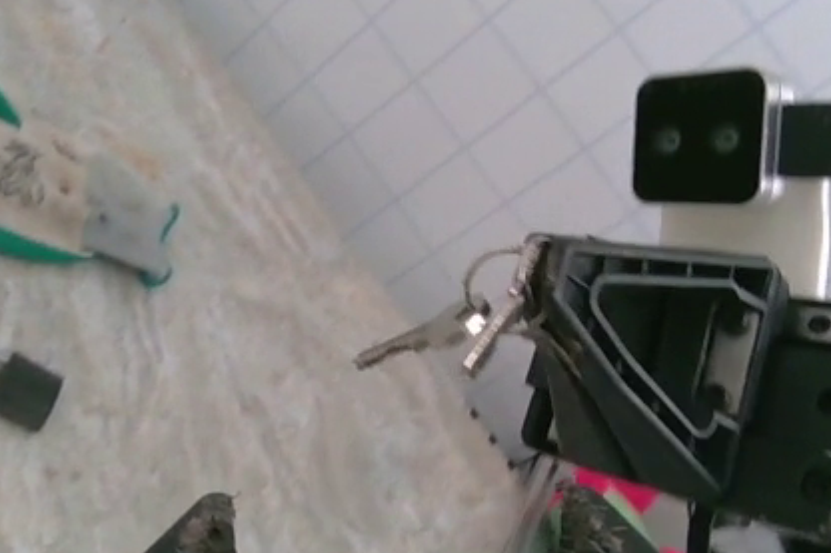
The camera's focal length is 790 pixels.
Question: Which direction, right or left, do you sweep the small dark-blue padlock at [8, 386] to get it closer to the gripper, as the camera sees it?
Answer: Right

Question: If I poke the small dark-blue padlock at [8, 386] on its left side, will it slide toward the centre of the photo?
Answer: Yes

